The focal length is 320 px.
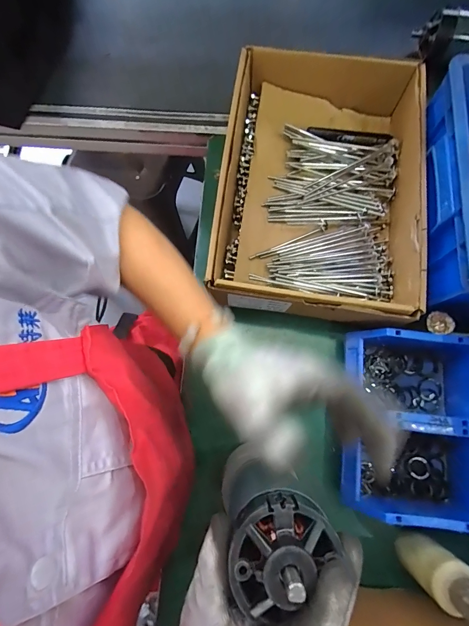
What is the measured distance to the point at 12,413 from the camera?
0.170 meters

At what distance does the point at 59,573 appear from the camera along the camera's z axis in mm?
180

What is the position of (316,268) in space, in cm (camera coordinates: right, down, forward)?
(11.4, -6.2, 44.9)

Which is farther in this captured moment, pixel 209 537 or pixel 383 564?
pixel 383 564

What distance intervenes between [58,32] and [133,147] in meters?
0.248

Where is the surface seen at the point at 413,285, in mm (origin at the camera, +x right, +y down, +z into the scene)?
(222, -34, 399)

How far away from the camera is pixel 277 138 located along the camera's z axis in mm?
490

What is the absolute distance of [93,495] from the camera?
203mm

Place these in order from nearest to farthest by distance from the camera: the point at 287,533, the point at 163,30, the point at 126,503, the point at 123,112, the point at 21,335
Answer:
the point at 21,335, the point at 287,533, the point at 126,503, the point at 123,112, the point at 163,30

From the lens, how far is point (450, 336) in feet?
1.297

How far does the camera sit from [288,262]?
44.8cm

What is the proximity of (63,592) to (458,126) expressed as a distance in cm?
55.2

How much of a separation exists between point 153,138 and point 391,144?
0.392m

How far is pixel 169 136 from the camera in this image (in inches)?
22.25

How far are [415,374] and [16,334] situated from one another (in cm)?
47.1

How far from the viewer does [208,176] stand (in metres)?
0.534

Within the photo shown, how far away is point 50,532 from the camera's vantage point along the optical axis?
0.601 ft

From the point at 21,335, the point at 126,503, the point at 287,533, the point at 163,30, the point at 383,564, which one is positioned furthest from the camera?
the point at 163,30

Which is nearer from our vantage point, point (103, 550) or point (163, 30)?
point (103, 550)

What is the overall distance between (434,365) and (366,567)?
27.3 centimetres

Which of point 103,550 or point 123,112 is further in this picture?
point 123,112

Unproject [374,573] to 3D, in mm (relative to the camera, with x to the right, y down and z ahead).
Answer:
(172, 320, 396)

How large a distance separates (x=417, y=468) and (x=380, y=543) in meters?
0.103
